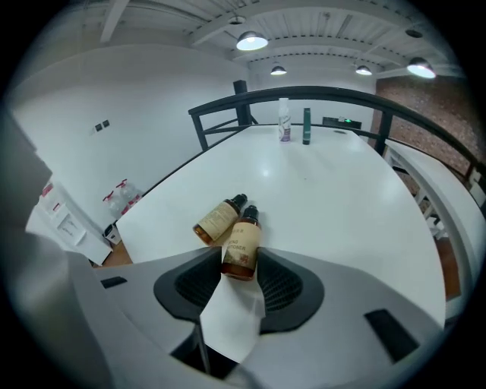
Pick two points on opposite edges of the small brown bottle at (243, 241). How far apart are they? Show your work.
Actual size ≈ 2.8 cm
Edges: (230, 238), (258, 246)
Size in pixels = sqrt((258 - 230)^2 + (246 - 238)^2) = 29 px
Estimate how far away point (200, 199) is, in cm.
20.4
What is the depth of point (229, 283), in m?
0.095
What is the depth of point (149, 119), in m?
1.469
